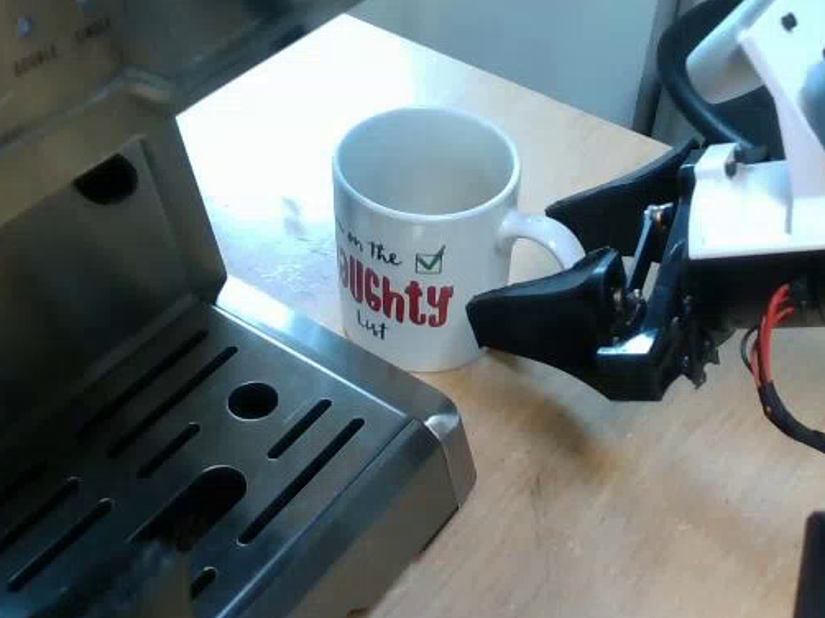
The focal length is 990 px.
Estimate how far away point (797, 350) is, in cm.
49.3
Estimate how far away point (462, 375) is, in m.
0.47
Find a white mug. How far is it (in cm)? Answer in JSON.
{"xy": [419, 232], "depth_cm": 40.1}
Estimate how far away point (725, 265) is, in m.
0.35
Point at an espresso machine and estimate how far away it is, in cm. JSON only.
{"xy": [41, 273], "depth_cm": 33.7}
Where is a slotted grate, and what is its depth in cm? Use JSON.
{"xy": [173, 469], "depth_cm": 35.3}
